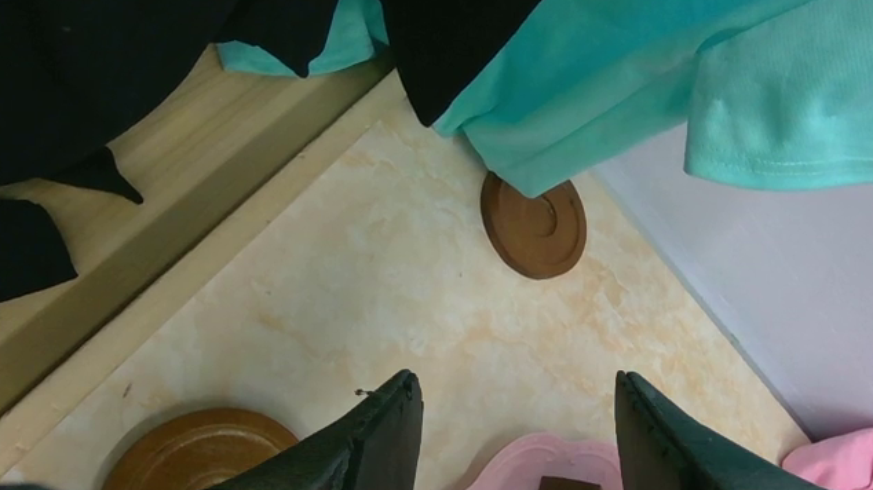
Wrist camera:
Along the approach axis, how far is the brown saucer seen at [539, 230] ahead of the jaws? [centimetres] Format: JSON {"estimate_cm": 29.8}
Which side would I find the brown saucer seen at [539, 230] on relative to my fingers, left or right? Format: JSON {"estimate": "right"}
